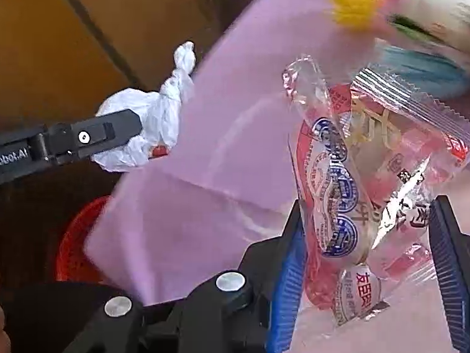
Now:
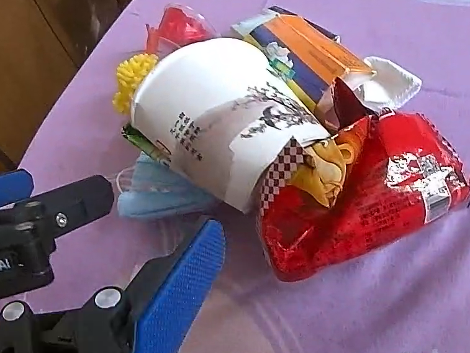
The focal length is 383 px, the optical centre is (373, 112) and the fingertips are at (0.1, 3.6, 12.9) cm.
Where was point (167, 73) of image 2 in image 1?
out of view
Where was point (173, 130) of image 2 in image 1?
[457, 16]
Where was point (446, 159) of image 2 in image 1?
out of view
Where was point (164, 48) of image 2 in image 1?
out of view
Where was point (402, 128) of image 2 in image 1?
out of view
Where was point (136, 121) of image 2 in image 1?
[410, 11]
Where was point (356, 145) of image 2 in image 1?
out of view
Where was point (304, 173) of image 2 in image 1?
out of view
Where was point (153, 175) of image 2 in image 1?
[403, 61]
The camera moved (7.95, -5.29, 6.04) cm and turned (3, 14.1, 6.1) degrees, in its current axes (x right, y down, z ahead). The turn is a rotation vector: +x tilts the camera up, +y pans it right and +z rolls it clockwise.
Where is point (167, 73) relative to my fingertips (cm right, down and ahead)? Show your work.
Match in image 1: out of view, so can't triangulate
Depth by eye ~ 16.4 cm
Right of the camera ~ -9.8 cm
Down from the camera ~ -1.9 cm
Offset = (right, down, depth) - fingertips = (-9.8, -1.9, 16.4) - (0.1, 3.6, 12.9) = (-9.9, -5.5, 3.5) cm
Between the fingers? no
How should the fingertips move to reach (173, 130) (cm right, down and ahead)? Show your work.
Match in image 1: (457, 16)
Lens distortion: too large to triangulate
Depth by eye ~ 15.4 cm
Right of the camera ~ -8.9 cm
Down from the camera ~ 0.8 cm
Offset = (right, down, depth) - fingertips = (-8.9, 0.8, 15.4) - (0.1, 3.6, 12.9) = (-9.0, -2.8, 2.5) cm
Between the fingers? no
